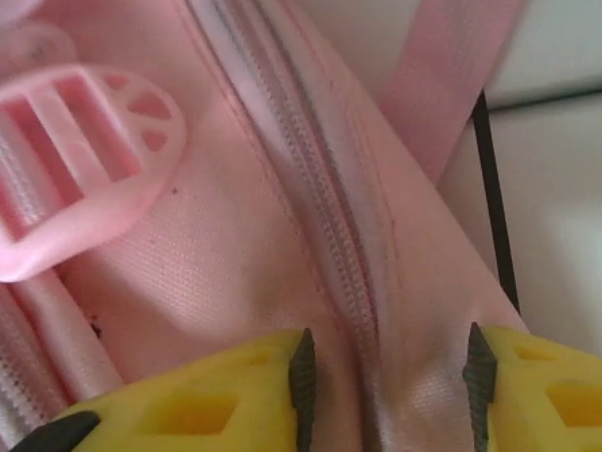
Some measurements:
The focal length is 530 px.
is it lined up with the zip @ 311,223 within 0.4 inches or not
Reply YES or NO. NO
is it lined up with the pink plastic buckle @ 58,169 within 1 inch or not
Reply YES or NO. NO
How far forward of the tool tip is the zip @ 311,223, along the tool axis? Measure in inches. Reply in plain English. The axial distance from the jaws to the zip @ 311,223 is 0.7 inches.
Distance the end effector must still advance to draw even with the pink plastic buckle @ 58,169? Measure in inches. Reply in plain English. For the fingertips to be even with the pink plastic buckle @ 58,169, the arm must advance 0.6 inches.
